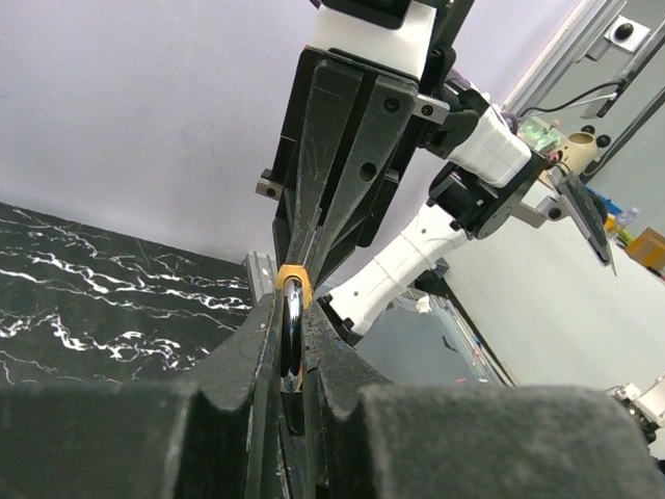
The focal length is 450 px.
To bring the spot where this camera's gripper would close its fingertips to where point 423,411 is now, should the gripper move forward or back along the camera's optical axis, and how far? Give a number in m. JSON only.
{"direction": "back", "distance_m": 0.115}

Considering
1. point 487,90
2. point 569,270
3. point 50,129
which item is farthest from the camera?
point 569,270

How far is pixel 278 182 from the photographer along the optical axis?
0.268m

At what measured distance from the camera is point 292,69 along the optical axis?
2.195 ft

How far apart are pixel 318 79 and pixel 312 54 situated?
15 millimetres

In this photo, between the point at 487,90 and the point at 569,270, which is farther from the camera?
the point at 569,270

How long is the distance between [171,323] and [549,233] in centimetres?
241.5

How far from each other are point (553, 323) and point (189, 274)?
2210 mm

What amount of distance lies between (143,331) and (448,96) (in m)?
0.490

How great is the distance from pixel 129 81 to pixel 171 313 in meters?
0.338

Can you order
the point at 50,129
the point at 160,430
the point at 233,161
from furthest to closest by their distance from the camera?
1. the point at 233,161
2. the point at 50,129
3. the point at 160,430

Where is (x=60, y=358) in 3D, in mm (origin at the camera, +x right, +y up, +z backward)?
(-322, -129, -504)

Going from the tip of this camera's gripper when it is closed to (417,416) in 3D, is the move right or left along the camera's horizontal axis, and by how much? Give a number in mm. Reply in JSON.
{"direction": "right", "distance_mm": 20}

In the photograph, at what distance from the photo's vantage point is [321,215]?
22.2 cm

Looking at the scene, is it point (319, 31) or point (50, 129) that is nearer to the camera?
point (319, 31)

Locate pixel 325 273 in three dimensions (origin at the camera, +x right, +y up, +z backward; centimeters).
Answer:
(-0.4, -1.3, -23.9)

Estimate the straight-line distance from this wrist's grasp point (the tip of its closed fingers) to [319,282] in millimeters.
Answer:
82

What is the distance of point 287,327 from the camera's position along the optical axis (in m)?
0.130

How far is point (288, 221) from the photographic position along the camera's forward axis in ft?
0.840

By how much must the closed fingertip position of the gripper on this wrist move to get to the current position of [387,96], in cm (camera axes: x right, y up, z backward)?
(3.9, 9.1, -6.4)

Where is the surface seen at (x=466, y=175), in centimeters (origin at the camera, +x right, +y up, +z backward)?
(16.3, 9.1, -56.7)

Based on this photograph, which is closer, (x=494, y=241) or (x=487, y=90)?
(x=487, y=90)

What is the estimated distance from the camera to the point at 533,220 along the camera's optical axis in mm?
956

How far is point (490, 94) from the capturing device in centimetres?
80.3

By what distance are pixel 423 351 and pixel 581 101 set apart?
0.531 m

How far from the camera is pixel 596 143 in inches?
103.02

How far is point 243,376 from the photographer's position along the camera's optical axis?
0.081 meters
